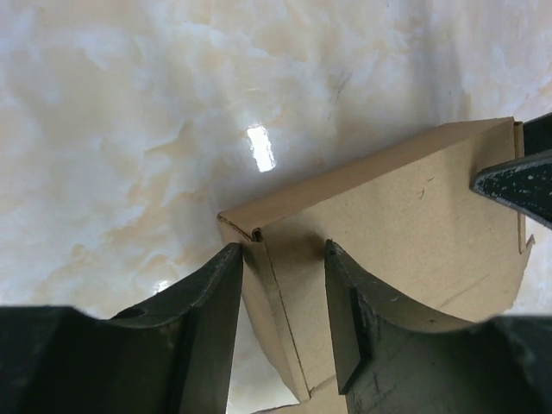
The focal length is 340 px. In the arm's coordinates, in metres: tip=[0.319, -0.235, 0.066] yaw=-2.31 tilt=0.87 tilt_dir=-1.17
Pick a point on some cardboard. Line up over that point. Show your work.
Cardboard: at (399, 207)
Going straight down, the gripper lands at: (282, 250)
Offset right in the picture ≈ 0.061 m
Offset up in the picture ≈ 0.016 m
Picture right, in the arm's axes = (cos(yaw), sin(yaw)) = (cos(-2.31), sin(-2.31)) = (-0.674, -0.739)
Picture up, in the arm's axes = (-sin(yaw), cos(yaw)) = (0.739, -0.674)
Move = offset right × picture right + offset up × picture up = 0.061 × (-0.674, -0.739) + 0.016 × (0.739, -0.674) = (-0.029, -0.056) m
New position = tip + move = (0.319, -0.235) + (-0.029, -0.056) = (0.290, -0.291) m
Length of the move = √((-0.029)² + (-0.056)²) = 0.063 m
Lined up before moving (within 0.02 m)? 0.063 ≥ 0.02, so no
